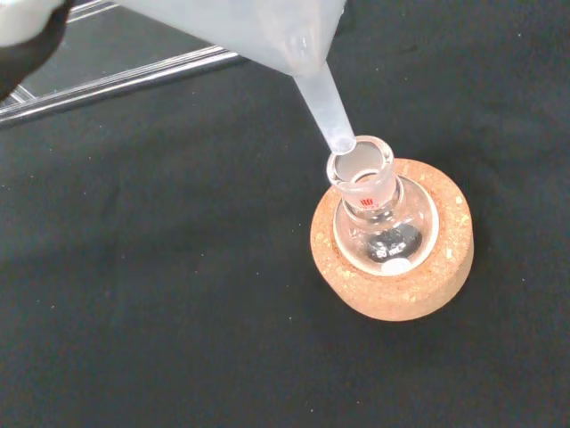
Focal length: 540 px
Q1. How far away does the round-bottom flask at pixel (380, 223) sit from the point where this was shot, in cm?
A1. 24.0 cm.

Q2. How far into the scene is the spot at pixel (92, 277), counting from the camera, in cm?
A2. That's 34.9 cm.

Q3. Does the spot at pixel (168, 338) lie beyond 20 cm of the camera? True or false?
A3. true

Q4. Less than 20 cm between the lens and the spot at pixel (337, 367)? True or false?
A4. false

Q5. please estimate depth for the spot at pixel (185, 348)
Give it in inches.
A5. 12.0 in.

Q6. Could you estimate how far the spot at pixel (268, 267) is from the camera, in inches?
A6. It's 12.2 in away.

